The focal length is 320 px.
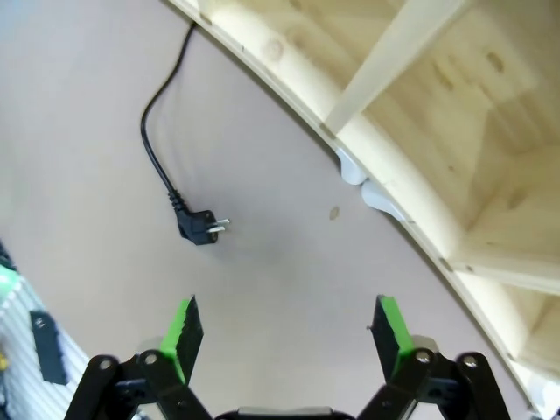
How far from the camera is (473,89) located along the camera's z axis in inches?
11.82

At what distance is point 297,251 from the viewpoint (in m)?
0.356

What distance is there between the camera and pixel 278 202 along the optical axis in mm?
356

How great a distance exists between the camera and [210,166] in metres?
0.351

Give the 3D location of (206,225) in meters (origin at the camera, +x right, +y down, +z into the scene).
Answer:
(-0.076, 0.008, 0.323)

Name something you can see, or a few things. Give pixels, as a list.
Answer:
- cable (157, 164)

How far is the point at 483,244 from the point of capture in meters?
0.260

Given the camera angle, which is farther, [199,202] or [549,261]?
[199,202]

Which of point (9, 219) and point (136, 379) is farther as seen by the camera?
point (9, 219)

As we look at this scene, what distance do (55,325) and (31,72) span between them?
43.2 cm

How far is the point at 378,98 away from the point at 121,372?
309 mm

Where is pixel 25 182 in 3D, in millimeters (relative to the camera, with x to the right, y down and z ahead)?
(-344, -47, 329)

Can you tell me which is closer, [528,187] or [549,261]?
[549,261]

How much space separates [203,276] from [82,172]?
0.651 feet

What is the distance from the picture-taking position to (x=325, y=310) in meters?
0.357

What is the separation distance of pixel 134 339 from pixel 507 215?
1.420 ft

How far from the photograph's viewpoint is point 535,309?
1.018ft

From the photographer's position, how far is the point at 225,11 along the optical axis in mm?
285
